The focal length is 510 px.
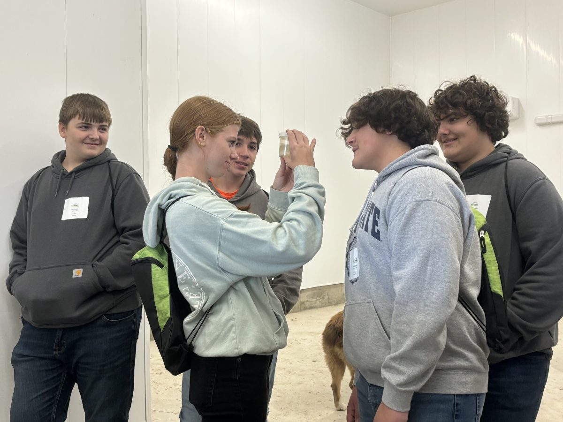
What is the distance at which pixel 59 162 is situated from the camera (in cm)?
220

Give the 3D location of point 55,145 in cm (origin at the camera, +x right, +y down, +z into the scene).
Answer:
(-108, -32, 244)

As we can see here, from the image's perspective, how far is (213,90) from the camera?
5.73m

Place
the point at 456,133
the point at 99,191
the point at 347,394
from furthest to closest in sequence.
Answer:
the point at 347,394
the point at 99,191
the point at 456,133

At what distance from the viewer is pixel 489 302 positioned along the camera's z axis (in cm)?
127

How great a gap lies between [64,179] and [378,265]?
4.83 feet

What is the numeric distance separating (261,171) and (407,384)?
517cm

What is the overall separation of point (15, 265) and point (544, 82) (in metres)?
6.86

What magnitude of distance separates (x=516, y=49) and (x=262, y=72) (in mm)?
3587

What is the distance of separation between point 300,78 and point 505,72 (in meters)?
2.91

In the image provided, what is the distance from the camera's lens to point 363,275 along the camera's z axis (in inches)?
51.6

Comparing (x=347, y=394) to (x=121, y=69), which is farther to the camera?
(x=347, y=394)

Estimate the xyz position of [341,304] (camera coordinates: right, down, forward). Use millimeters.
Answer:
(845, 1311, 7141)

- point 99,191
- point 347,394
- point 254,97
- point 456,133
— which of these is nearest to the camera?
point 456,133

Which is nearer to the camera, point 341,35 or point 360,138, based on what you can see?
point 360,138

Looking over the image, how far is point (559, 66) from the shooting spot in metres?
6.69

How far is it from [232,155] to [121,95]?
1434mm

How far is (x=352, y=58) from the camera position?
759 cm

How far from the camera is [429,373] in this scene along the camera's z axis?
1.15m

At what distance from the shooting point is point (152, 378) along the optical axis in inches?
158

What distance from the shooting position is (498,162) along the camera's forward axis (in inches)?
66.9

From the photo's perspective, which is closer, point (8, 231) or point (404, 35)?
point (8, 231)

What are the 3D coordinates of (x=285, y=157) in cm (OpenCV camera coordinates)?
(1, -17, 159)
